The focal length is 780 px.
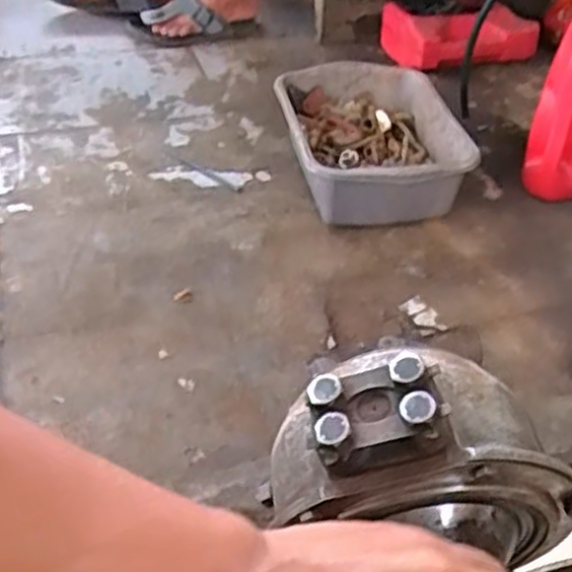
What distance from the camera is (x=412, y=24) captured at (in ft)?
4.764

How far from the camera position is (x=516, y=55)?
4.700 feet

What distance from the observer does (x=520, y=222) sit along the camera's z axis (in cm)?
116.2

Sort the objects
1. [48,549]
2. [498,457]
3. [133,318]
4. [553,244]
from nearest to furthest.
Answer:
[48,549] → [498,457] → [133,318] → [553,244]

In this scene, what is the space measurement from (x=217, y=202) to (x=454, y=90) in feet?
1.596

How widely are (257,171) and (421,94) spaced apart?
11.27 inches

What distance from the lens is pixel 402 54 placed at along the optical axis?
4.973ft

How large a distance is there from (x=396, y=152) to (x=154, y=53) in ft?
1.970

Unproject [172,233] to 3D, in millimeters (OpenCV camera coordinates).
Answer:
(-161, -74, 1140)

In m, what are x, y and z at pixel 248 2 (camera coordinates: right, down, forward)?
(-0.069, -0.541, 1.533)

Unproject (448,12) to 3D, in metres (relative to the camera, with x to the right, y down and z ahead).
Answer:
(0.291, -0.487, 1.403)

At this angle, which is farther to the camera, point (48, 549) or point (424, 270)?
point (424, 270)

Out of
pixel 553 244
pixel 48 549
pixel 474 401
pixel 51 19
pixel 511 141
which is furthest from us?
pixel 51 19

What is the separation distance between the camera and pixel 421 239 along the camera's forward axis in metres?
1.135

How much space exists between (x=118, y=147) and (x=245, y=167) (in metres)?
0.209

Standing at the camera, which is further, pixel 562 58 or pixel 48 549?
pixel 562 58

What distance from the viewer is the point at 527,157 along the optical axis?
120.7 centimetres

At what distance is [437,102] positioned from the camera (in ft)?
3.935

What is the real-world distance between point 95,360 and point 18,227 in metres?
0.280

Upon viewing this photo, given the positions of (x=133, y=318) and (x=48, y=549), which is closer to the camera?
(x=48, y=549)

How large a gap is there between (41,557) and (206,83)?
1.300 metres

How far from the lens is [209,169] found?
1270mm

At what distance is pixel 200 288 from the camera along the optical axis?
3.454ft
